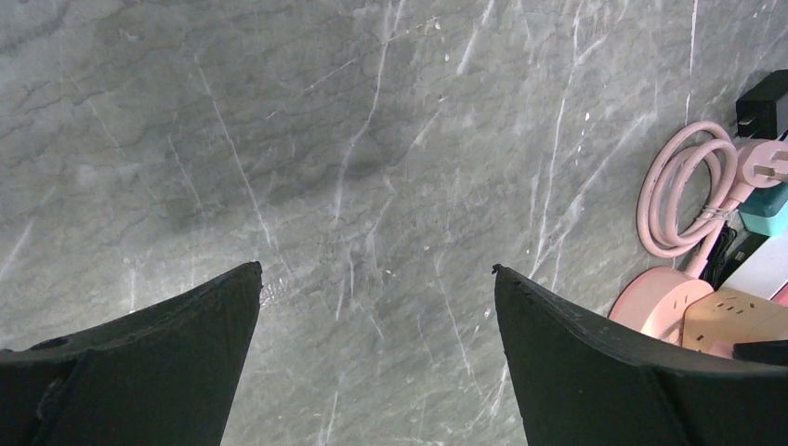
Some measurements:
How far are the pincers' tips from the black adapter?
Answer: 34.6cm
